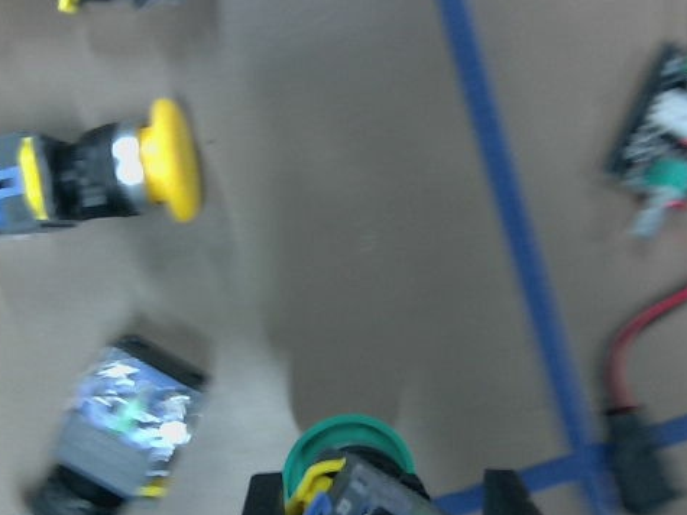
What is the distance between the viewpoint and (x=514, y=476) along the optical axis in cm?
14.1

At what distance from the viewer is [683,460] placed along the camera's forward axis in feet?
0.81

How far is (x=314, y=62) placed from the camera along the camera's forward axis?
0.23 metres

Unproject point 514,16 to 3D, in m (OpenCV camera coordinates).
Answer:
(0.059, -0.084, 0.237)

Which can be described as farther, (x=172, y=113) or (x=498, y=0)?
(x=498, y=0)

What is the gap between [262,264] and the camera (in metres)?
0.23

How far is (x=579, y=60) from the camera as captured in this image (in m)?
0.24

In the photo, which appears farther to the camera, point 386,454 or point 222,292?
point 222,292

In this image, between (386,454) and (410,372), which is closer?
(386,454)

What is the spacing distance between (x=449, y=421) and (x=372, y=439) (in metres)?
0.05

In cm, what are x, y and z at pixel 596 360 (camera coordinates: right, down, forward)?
(9.1, 3.7, 24.4)

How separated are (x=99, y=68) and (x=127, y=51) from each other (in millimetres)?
12

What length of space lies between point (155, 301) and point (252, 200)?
49 millimetres

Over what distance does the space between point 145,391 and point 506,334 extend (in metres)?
0.13

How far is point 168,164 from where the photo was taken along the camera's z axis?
0.20 metres

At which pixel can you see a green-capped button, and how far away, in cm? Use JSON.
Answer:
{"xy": [346, 475], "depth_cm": 14.0}

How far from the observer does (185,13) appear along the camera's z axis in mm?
230

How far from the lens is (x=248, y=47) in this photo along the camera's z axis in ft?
0.76
